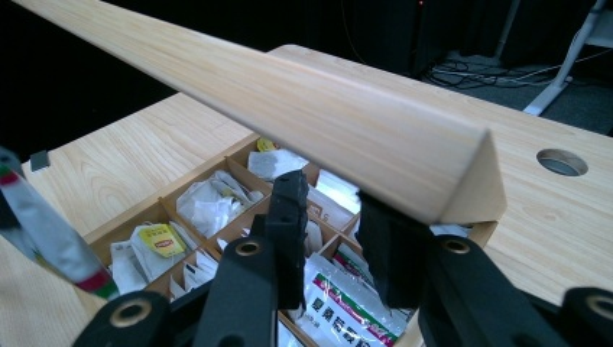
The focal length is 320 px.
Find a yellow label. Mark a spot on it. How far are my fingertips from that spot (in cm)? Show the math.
Where the fingertips would meet: at (330, 191), depth ≈ 11.2 cm
Yellow label: at (158, 234), depth ≈ 24.6 cm
Forward = object depth - fingertip depth = 24.6 - 11.2 = 13.4 cm
Right of the fingertips ≈ -12.5 cm
Down from the fingertips ≈ 4.2 cm
Distance = sqrt(forward^2 + right^2 + down^2) = sqrt(13.4^2 + (-12.5)^2 + 4.2^2) = 18.8 cm
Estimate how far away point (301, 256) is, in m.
0.078
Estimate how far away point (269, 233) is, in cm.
7.5
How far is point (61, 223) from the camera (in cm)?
11.5
